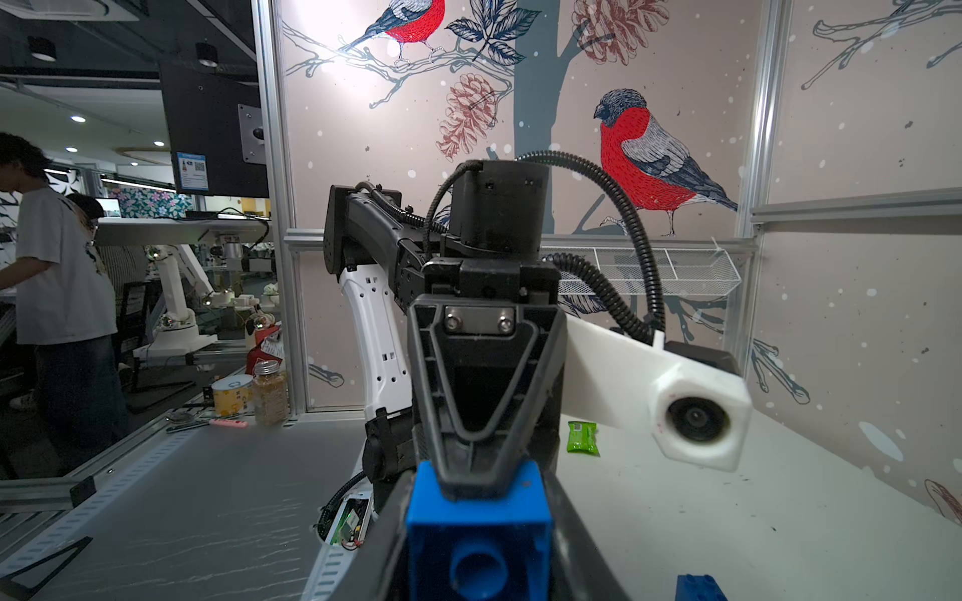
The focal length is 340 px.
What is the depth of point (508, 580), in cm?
7.4
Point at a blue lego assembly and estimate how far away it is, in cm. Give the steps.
Position in the image: (479, 543)
Edge pixels: (407, 530), (551, 530)
Size in pixels = 551 − 407 = 144 px
True size ≈ 3.1 cm
Depth = focal length × true size / size in pixels = 340 × 3.1 / 144 = 7.3 cm
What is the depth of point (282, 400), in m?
0.698
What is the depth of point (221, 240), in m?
0.812
